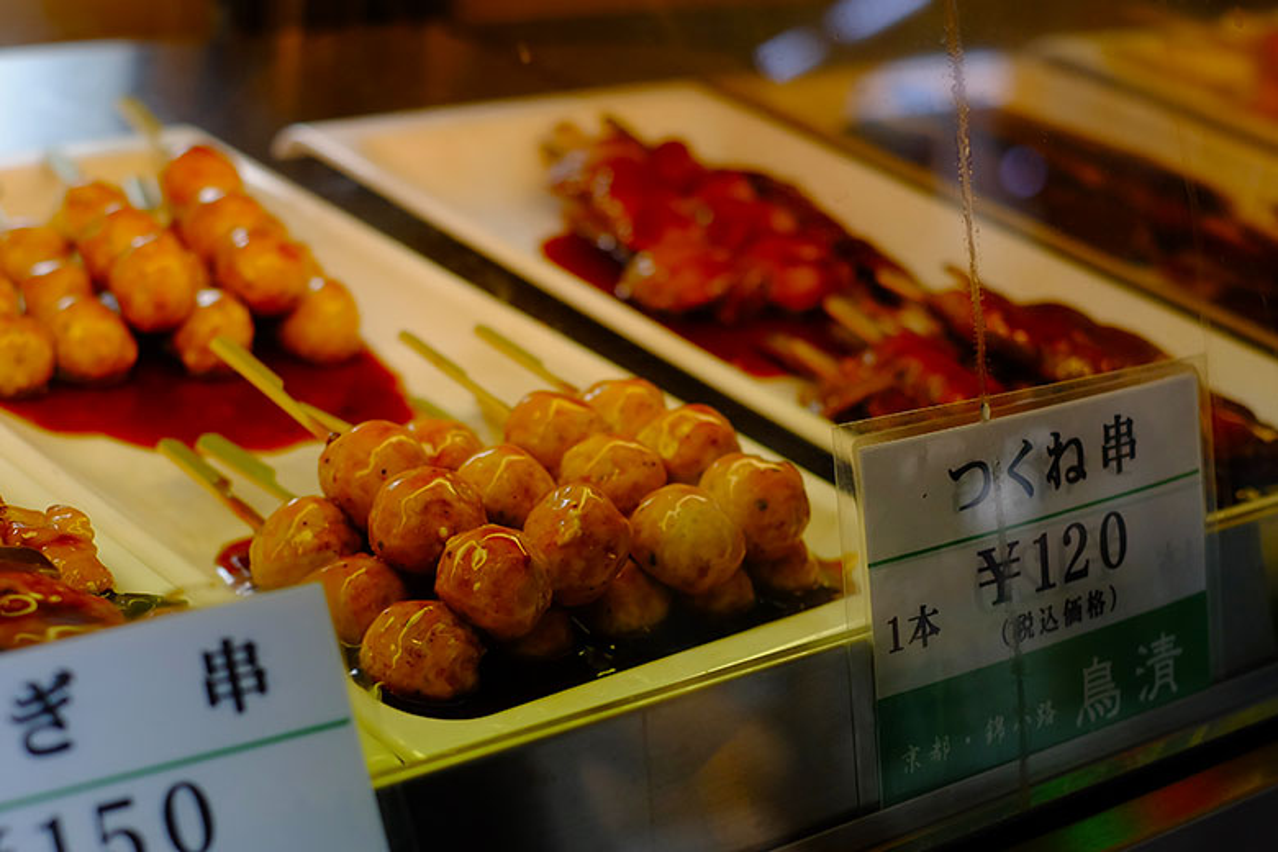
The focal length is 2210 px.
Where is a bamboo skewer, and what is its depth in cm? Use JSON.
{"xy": [521, 358], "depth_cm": 68.1}
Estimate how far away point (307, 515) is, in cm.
55.3
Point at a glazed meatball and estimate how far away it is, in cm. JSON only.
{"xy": [577, 541], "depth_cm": 52.8}
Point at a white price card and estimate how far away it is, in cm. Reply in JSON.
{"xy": [1033, 574], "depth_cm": 53.5}
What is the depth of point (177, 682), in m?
0.430
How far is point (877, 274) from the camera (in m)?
0.818
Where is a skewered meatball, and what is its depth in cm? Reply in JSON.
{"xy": [421, 651], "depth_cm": 51.1}
